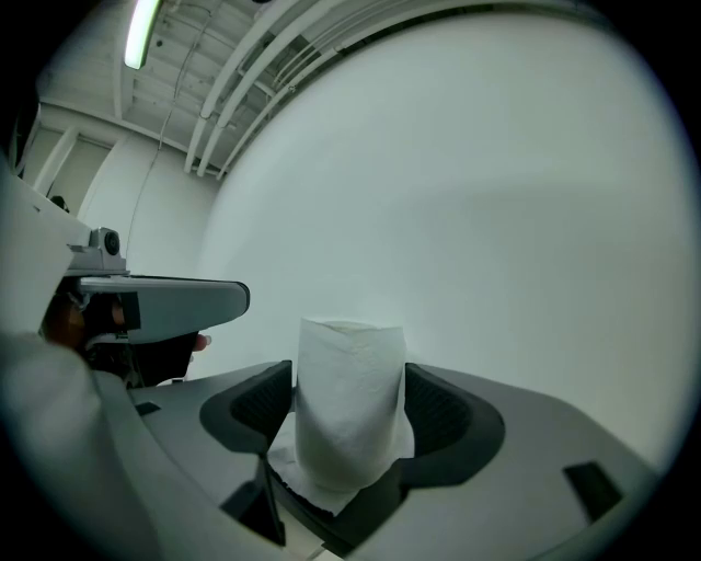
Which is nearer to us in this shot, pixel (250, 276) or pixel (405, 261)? pixel (405, 261)
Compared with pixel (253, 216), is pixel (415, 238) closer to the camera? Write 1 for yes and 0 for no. 1
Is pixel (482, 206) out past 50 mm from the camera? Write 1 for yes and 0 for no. 1
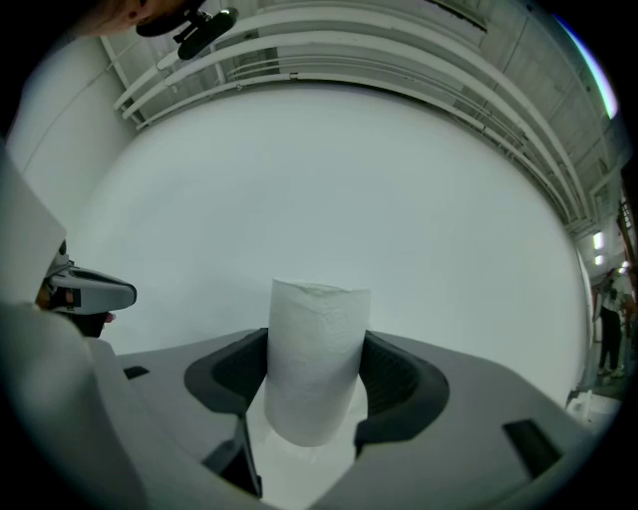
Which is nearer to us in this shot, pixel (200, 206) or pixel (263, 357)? pixel (263, 357)
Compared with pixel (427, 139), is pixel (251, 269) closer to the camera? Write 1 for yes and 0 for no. 1
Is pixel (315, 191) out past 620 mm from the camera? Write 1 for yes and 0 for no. 0
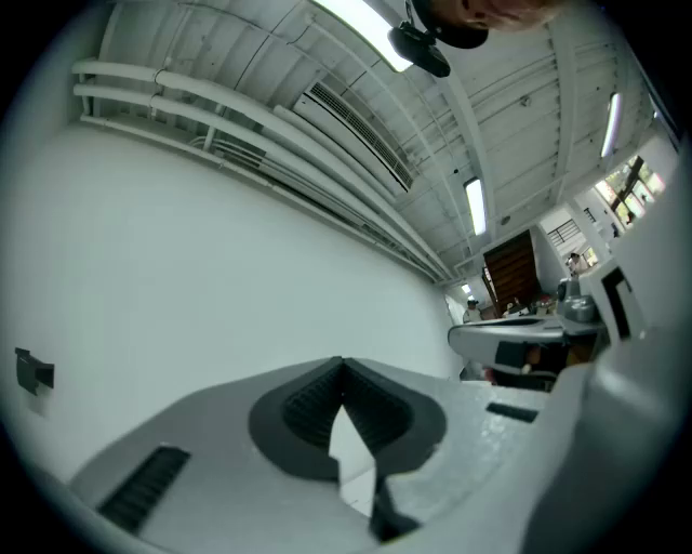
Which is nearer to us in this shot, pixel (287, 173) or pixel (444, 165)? pixel (287, 173)
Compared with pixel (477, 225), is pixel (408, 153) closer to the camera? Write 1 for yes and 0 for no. 1
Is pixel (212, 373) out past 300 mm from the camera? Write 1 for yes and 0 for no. 1
